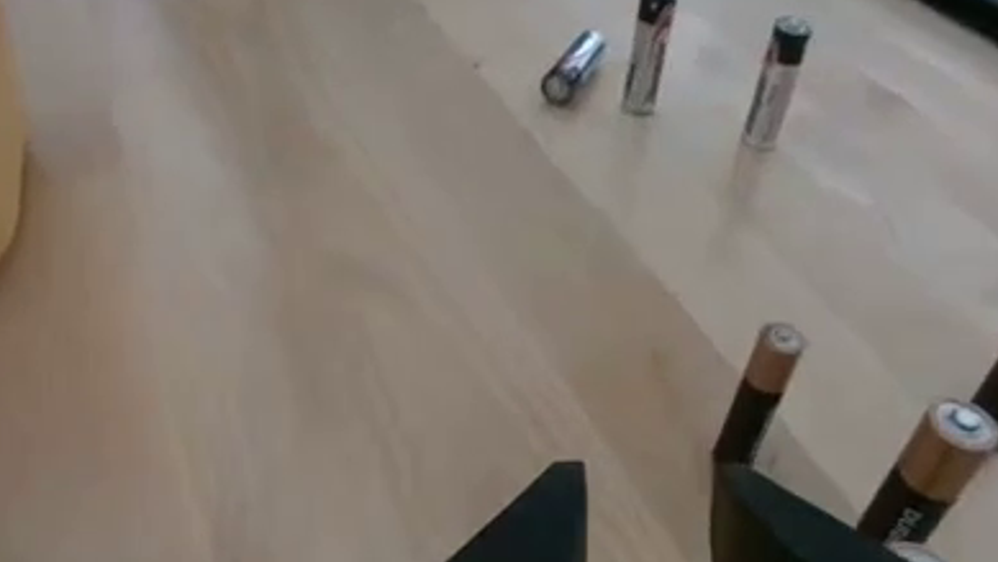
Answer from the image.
> Horizontal alignment with the silvery battery at [788, 42] requires moving which way, left or right?
Options: right | left
right
> How much does the wrist need to advance for the fingertips to be even with the silvery battery at [788, 42]?
Options: 0.221 metres | 0.145 metres
0.221 metres
> In the hand cam, gripper up or down to aim squarely at the silvery battery at [788, 42]?
Options: down | up
up
> Is the small copper-topped dark battery at [947, 447] less than 0.12 metres from the gripper's fingertips?
Options: Yes | No
Yes
